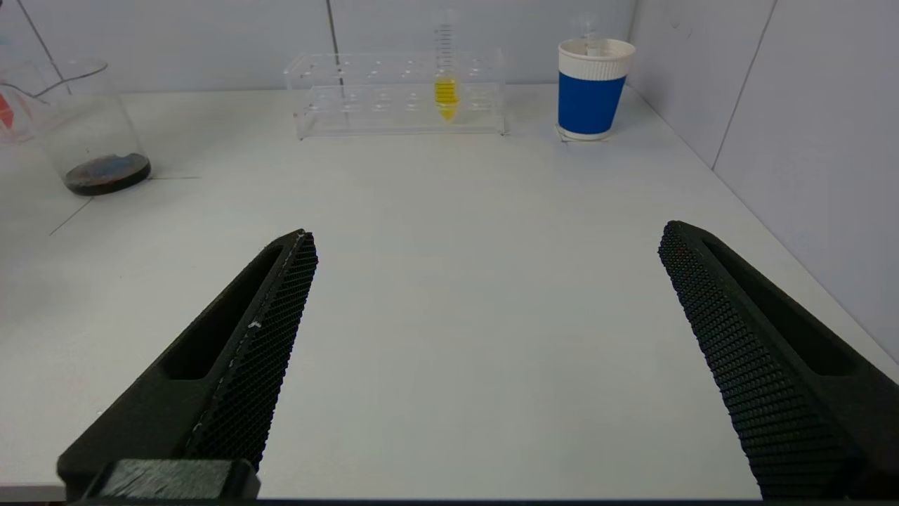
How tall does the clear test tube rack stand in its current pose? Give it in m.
Its top is 0.045m up.
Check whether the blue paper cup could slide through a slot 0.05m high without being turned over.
nope
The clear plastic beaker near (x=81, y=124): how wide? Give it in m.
Probably around 0.077m.
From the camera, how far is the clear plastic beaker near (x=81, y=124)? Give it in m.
0.392m.
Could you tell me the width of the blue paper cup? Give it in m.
The blue paper cup: about 0.063m.
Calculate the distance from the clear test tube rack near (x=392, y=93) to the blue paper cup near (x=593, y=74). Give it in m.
~0.231m
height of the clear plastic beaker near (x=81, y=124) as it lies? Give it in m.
It stands 0.102m high.
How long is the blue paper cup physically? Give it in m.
It's 0.105m long.
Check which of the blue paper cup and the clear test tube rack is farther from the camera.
The clear test tube rack, it's more distant.
